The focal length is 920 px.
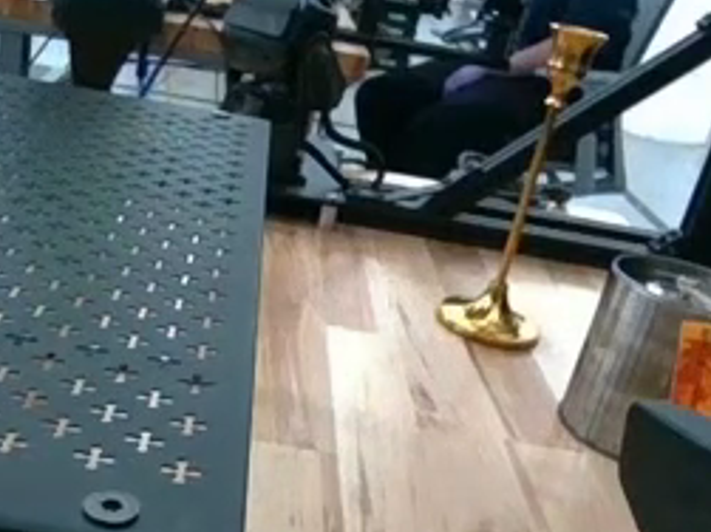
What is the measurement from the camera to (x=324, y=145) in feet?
2.676

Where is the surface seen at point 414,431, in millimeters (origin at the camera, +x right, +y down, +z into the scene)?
(29, 85, 476)

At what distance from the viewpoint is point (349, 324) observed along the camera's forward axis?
0.581m

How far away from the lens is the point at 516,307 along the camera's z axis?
0.679 m

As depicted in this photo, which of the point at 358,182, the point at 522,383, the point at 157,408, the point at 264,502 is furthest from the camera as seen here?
the point at 358,182

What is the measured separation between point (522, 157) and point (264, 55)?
0.247 m

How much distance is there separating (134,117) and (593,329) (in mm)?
268

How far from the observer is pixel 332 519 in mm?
388

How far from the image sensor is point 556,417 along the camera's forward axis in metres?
0.528

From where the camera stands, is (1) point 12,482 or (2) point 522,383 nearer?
(1) point 12,482

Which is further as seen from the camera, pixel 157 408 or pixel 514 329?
pixel 514 329

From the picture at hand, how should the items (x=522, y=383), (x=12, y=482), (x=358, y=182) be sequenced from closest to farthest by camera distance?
(x=12, y=482) < (x=522, y=383) < (x=358, y=182)

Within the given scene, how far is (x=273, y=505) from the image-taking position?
1.266ft

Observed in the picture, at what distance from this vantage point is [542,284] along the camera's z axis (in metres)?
0.739

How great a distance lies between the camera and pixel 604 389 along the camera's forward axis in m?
0.497

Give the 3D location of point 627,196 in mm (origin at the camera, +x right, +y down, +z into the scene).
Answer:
(273, -70, 998)

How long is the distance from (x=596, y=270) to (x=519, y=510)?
1.320 ft

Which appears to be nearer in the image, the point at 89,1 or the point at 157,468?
the point at 157,468

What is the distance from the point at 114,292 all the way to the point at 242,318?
3.3 centimetres

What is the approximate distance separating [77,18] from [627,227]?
21.94 inches

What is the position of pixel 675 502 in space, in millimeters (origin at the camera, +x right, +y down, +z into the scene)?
(33, 25, 102)

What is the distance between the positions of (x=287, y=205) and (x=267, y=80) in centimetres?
10.0

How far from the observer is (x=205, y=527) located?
0.149m
